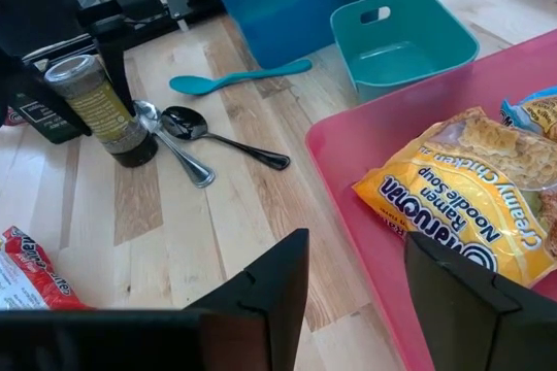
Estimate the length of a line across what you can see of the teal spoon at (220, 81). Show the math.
Real size ~ 17.1 cm
Edges: (171, 88), (308, 69)
Size in pixels = sqrt((308 - 171)**2 + (88 - 69)**2) = 138 px
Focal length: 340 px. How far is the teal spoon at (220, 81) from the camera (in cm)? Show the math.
Depth = focal length * real size / size in pixels = 340 * 17.1 / 138 = 42.1 cm
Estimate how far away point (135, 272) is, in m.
0.27
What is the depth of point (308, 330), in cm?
21.7
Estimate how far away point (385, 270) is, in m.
0.23
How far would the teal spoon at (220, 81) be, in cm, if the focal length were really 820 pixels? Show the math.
Depth = focal length * real size / size in pixels = 820 * 17.1 / 138 = 101.6 cm
